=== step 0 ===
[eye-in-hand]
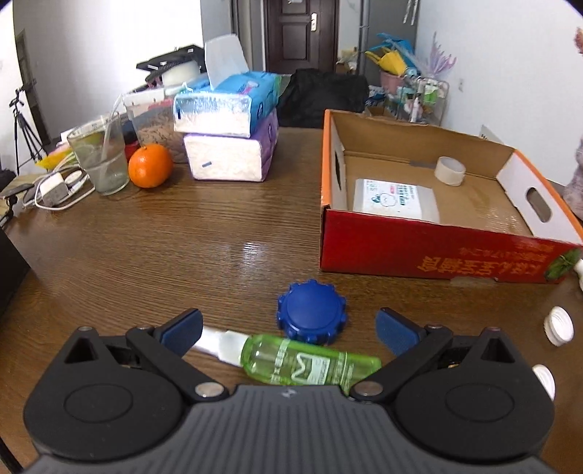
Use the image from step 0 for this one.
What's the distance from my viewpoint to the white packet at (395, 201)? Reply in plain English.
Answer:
Estimated at 24.0 cm.
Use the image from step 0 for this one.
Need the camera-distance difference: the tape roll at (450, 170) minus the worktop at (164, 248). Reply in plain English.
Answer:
The tape roll at (450, 170) is farther by 6.6 cm.
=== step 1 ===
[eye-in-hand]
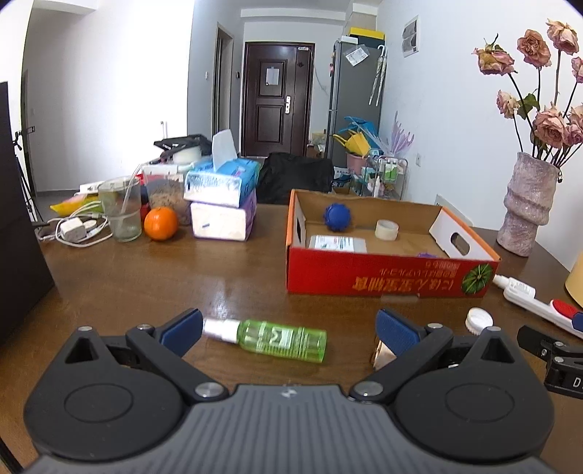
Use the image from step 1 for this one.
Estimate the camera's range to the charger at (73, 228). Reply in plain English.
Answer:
41.2 cm.
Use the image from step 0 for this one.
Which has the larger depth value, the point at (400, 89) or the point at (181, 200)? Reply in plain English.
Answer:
The point at (400, 89).
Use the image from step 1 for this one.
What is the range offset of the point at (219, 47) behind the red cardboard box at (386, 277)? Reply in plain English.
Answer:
263.3 cm farther.
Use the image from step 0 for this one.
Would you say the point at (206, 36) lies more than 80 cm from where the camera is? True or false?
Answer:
true
